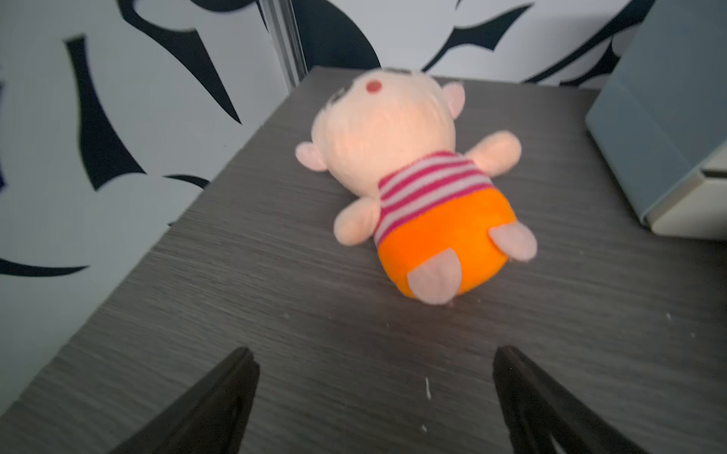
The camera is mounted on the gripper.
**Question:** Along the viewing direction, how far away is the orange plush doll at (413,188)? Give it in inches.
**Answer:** I'd estimate 6 inches.

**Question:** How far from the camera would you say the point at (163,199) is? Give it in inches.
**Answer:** It's 11 inches away.

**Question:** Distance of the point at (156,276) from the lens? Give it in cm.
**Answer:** Close to 21 centimetres.

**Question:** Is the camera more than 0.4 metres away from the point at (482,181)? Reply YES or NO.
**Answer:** NO

